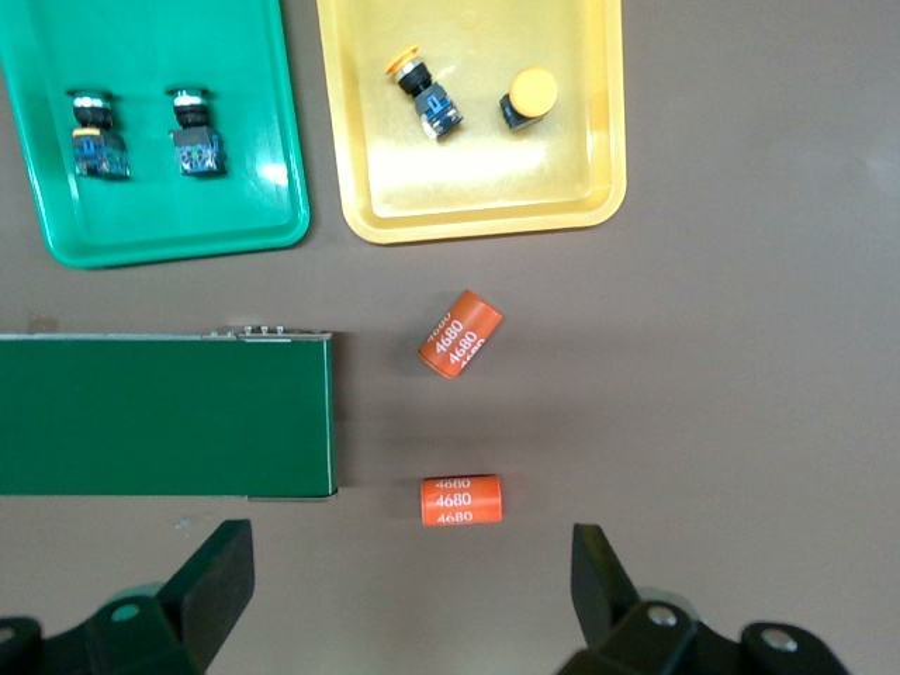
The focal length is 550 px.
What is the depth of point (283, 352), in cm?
48.5
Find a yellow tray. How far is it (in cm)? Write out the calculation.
Position in the image: (477, 197)
Opposite edges: (332, 123), (624, 113)
Size in pixels = √((624 − 332)² + (123 − 113)²) = 292 px
Physical size ≈ 26.4 cm
Distance = focal length × physical size ÷ size in pixels = 550 × 26.4 ÷ 292 = 49.7 cm
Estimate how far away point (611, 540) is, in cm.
59.3
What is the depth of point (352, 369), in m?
0.557
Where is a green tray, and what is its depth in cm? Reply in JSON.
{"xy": [169, 232], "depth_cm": 53.1}
